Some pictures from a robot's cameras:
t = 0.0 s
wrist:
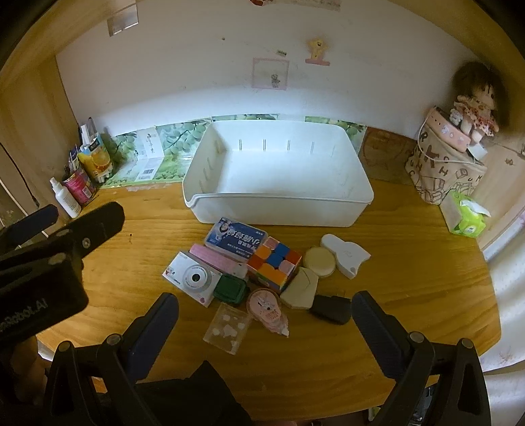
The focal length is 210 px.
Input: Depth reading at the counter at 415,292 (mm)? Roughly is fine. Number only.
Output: 280
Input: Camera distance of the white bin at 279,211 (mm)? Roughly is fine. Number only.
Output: 332
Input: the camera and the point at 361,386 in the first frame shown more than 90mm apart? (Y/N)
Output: Y
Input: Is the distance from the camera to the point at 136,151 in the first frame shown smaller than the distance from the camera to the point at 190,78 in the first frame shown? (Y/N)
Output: N
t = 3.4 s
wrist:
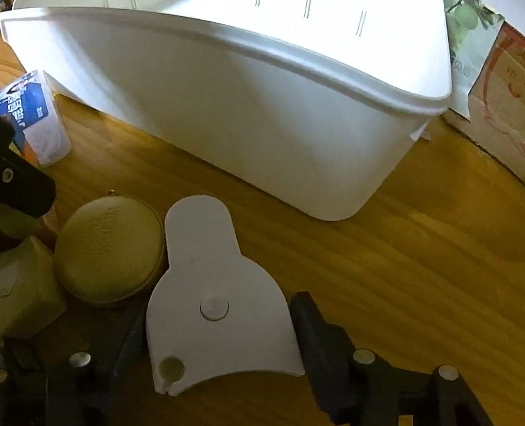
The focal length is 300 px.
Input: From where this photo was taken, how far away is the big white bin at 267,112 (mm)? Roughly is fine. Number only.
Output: 102
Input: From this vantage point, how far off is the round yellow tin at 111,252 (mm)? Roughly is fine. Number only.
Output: 113
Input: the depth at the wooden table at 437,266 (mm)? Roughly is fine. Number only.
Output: 143
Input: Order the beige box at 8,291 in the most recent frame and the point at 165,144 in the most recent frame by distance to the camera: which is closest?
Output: beige box at 8,291 in the most recent frame
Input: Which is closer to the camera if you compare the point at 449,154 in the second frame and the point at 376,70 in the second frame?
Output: point at 449,154 in the second frame
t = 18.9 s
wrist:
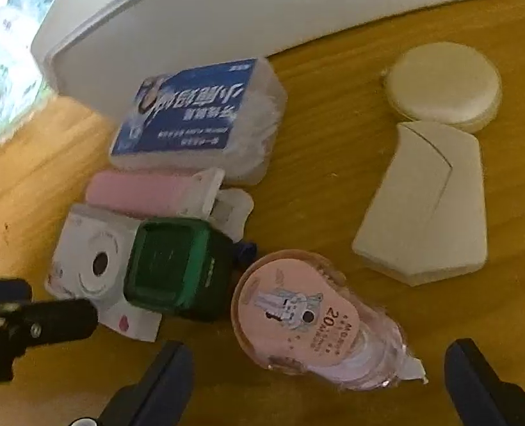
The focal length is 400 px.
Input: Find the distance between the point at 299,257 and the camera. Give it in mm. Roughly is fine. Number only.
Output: 153
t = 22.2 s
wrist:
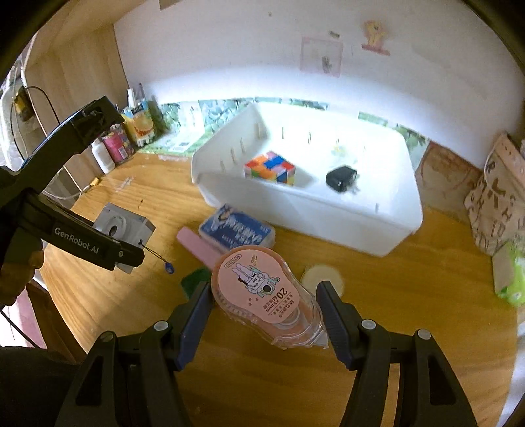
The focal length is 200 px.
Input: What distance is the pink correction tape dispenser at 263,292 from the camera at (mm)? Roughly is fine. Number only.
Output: 101
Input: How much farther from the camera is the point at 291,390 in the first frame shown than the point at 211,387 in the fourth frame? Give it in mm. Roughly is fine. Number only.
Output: 30
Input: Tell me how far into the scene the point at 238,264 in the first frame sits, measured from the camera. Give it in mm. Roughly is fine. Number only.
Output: 298
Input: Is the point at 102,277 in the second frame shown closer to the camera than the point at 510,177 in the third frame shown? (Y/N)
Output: Y
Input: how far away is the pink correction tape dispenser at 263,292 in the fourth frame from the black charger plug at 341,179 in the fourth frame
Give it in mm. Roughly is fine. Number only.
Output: 270
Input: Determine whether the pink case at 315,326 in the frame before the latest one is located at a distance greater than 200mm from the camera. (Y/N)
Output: N
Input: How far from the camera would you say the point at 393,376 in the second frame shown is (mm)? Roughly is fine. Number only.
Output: 68
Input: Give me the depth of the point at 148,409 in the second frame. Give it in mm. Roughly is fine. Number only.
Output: 96
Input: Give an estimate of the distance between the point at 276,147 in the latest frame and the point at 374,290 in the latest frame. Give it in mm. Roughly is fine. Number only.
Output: 331
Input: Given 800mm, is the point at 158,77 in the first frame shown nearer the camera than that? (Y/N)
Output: Y
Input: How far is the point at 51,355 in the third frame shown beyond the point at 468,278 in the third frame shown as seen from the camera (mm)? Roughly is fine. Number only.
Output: 85
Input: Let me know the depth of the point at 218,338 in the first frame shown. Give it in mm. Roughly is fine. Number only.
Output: 244
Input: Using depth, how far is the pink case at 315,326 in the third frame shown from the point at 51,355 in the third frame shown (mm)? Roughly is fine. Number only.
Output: 187
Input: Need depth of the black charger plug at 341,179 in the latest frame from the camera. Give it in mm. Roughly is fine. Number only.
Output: 309
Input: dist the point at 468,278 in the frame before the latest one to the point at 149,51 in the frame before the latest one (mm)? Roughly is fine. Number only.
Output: 199
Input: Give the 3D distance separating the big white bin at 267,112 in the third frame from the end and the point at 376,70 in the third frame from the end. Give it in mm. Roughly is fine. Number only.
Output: 193
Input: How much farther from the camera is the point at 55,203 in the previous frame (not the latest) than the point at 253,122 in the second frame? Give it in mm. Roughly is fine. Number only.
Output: 165
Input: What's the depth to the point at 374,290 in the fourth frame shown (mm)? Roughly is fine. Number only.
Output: 226
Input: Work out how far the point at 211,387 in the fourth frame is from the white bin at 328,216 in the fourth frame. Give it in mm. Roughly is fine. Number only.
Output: 239
